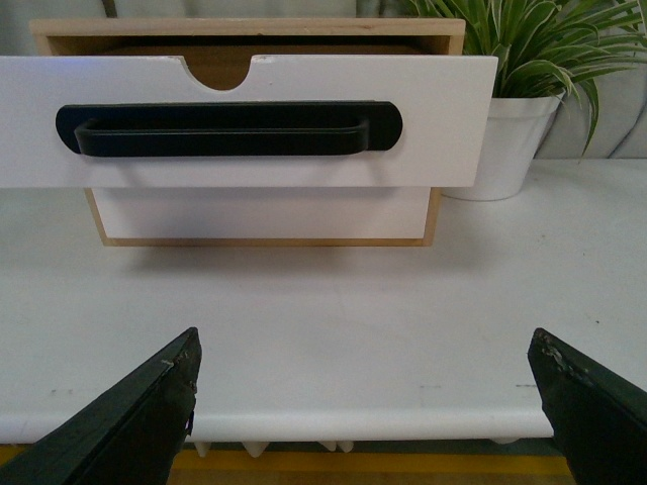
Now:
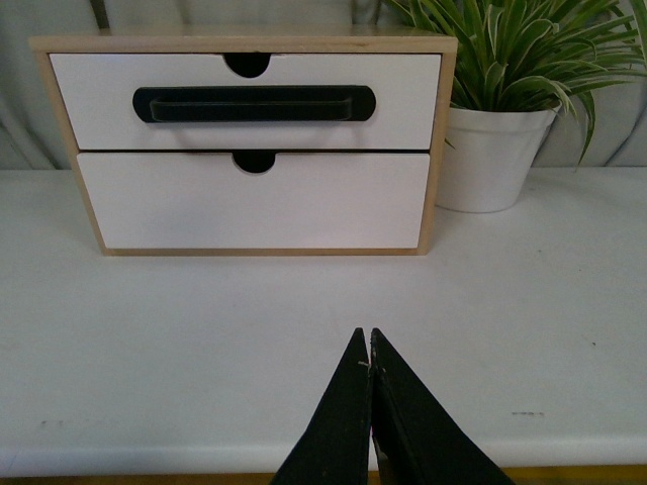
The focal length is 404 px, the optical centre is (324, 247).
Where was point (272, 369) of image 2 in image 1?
[278, 344]
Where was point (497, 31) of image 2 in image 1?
[501, 15]
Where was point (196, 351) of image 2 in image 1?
[203, 327]
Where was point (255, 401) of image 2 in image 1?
[261, 373]
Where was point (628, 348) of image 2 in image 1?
[631, 326]
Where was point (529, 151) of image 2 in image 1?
[532, 138]
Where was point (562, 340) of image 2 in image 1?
[566, 318]
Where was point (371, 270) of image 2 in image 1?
[375, 253]
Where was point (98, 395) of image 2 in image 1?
[107, 367]
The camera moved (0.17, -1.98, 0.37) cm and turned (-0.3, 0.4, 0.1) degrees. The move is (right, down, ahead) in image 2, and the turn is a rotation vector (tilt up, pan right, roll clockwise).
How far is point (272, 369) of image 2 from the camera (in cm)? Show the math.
Match in image 1: (278, 344)
Lens distortion: small
Corrected for the turn = (278, 344) rotated by (0.3, -0.4, -0.1) degrees = (275, 342)
Shift in y = 342 - 369 = -27 px
Pixels from centre = 342 - 247 = 95 px
Depth = (focal length · move down - pixels from centre · move ahead) / shift = (404 · (-1.98) - 95 · 0.37) / (-27) = (-799.92 - 35.15) / (-27) = -835.07 / (-27) = 30.9 cm
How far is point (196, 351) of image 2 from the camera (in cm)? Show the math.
Match in image 1: (203, 327)
Lens distortion: small
Corrected for the turn = (203, 327) rotated by (0.3, -0.4, -0.1) degrees = (200, 325)
Shift in y = 325 - 351 = -26 px
Pixels from centre = 325 - 247 = 78 px
Depth = (focal length · move down - pixels from centre · move ahead) / shift = (404 · (-1.98) - 78 · 0.37) / (-26) = (-799.92 - 28.86) / (-26) = -828.78 / (-26) = 31.9 cm
